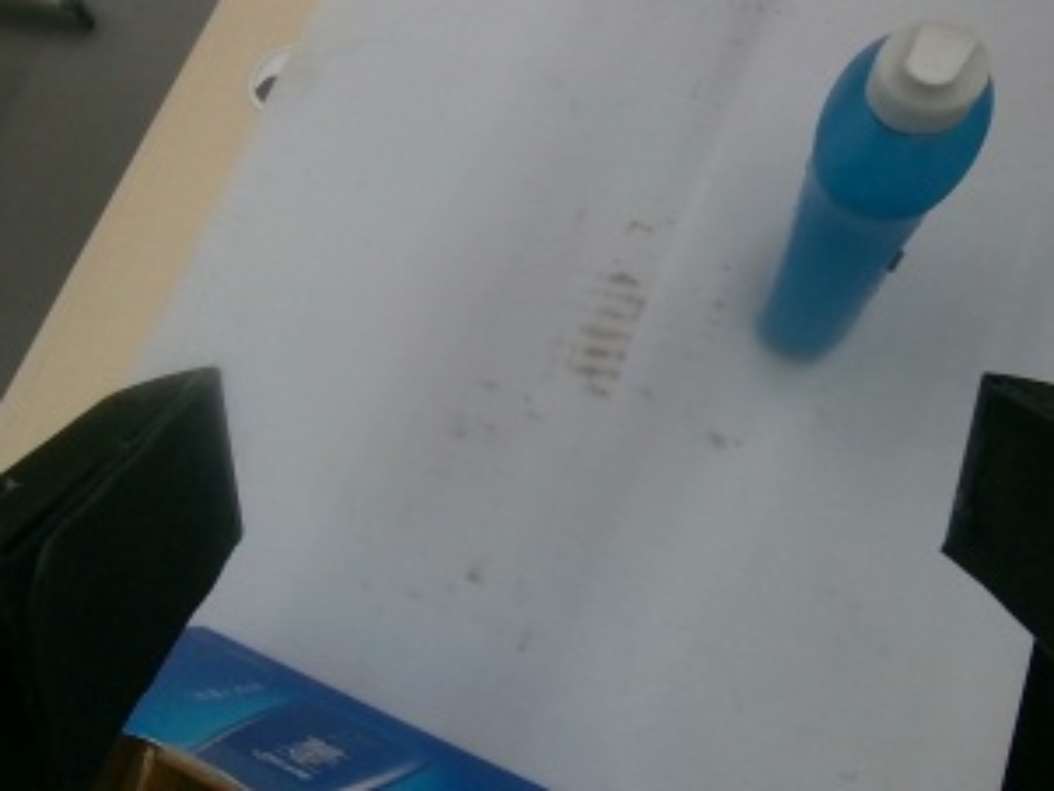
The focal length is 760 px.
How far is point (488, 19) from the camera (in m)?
0.495
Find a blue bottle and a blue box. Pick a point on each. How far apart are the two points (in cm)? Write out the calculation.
Blue bottle: at (908, 106), depth: about 23.2 cm
Blue box: at (260, 726), depth: about 29.9 cm
Difference across the image: about 31.3 cm
Depth difference = 29.9 - 23.2 = 6.7 cm
Total distance = sqrt(difference across the image^2 + depth difference^2) = sqrt(31.3^2 + 6.7^2) = 32.0 cm
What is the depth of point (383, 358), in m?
0.439
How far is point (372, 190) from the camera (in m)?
0.472
